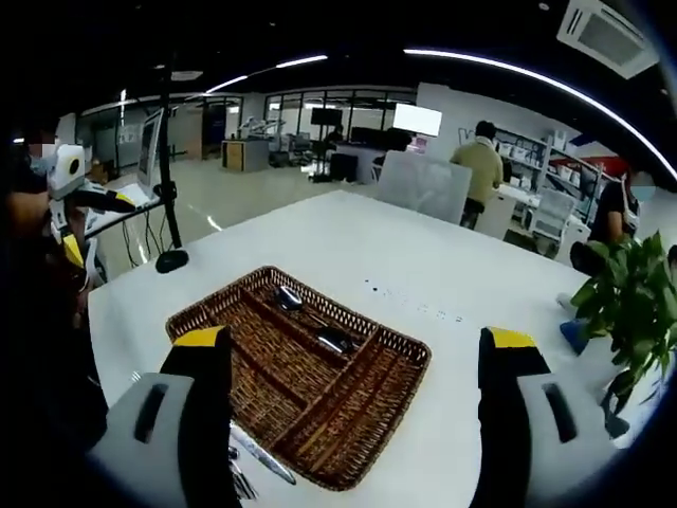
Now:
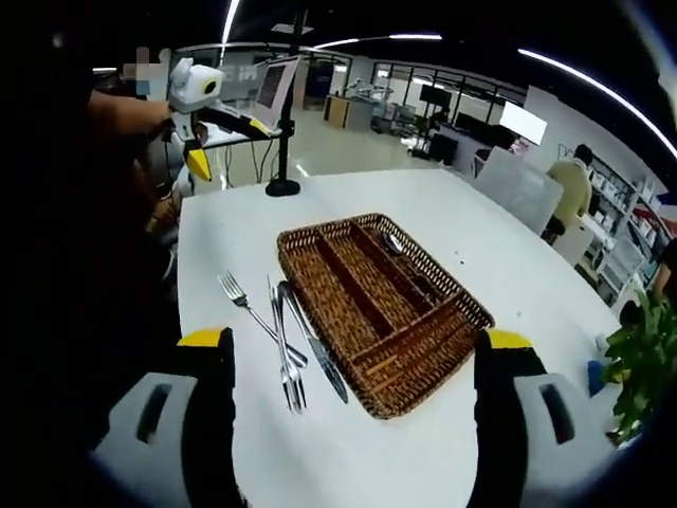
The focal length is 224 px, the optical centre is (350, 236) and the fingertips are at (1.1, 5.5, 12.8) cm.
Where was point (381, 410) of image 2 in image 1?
[333, 483]
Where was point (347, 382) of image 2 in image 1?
[285, 465]
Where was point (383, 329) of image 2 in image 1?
[299, 401]
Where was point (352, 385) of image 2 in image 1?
[291, 467]
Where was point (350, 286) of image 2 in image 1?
[250, 362]
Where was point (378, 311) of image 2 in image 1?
[283, 385]
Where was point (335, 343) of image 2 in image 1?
[255, 429]
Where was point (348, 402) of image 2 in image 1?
[296, 482]
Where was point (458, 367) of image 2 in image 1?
[406, 408]
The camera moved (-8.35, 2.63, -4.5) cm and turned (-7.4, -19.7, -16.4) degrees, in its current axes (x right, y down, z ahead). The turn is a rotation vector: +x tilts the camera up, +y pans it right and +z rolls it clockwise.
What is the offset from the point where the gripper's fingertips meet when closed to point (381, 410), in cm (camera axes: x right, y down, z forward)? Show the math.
In image 1: (333, 483)
Lens distortion: too large to triangulate
Depth: about 19.7 cm
Right of the camera: about 3.5 cm
Down from the camera: about 19.9 cm
Offset = (right, down, depth) - fingertips = (3.5, 19.9, 19.7) - (1.1, 5.5, 12.8) = (2.4, 14.4, 6.9) cm
Is that point where the fingertips would close? no
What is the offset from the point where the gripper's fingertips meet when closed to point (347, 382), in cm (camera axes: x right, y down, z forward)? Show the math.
In image 1: (285, 465)
Lens distortion: too large to triangulate
Depth: about 25.4 cm
Right of the camera: about -0.4 cm
Down from the camera: about 19.6 cm
Offset = (right, down, depth) - fingertips = (-0.4, 19.6, 25.4) - (1.1, 5.5, 12.8) = (-1.5, 14.1, 12.6) cm
Is that point where the fingertips would close? no
